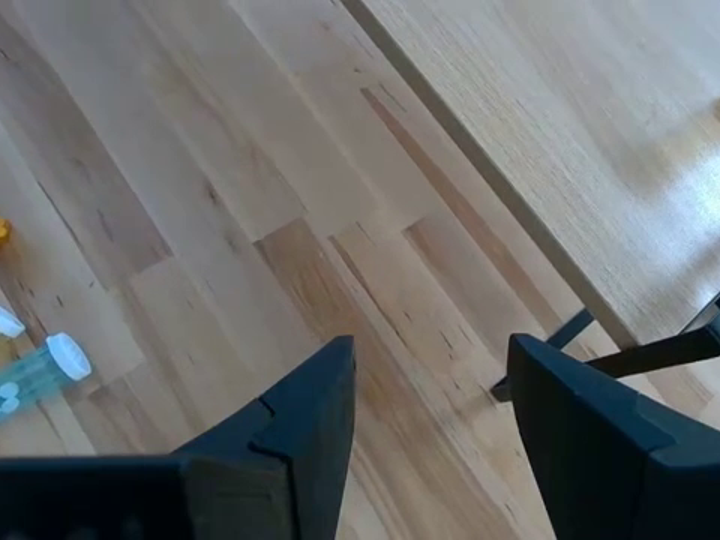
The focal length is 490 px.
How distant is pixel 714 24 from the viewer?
25.1cm

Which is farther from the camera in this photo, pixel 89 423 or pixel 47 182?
pixel 47 182

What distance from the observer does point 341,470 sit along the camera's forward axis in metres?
0.088

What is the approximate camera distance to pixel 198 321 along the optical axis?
11.85 inches

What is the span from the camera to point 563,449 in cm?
7.8

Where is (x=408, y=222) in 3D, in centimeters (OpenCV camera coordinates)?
(3.6, -3.4, 34.9)

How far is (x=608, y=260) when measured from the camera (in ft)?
0.620

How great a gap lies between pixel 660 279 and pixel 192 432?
0.823ft

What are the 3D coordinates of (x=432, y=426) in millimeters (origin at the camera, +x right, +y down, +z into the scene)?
(46, 99, 303)

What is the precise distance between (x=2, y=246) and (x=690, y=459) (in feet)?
1.144

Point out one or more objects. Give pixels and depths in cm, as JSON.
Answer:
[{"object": "teal bottle", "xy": [9, 393], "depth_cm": 26.6}, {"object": "table", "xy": [206, 197], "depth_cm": 32.9}]

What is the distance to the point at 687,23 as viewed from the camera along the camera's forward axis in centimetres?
24.7

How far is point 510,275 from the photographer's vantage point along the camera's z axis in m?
0.349

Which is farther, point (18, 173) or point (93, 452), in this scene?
point (18, 173)

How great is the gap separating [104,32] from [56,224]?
0.151 m

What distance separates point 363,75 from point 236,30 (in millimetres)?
103

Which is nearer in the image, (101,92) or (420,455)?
(420,455)

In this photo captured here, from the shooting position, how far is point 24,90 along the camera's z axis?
0.332 metres
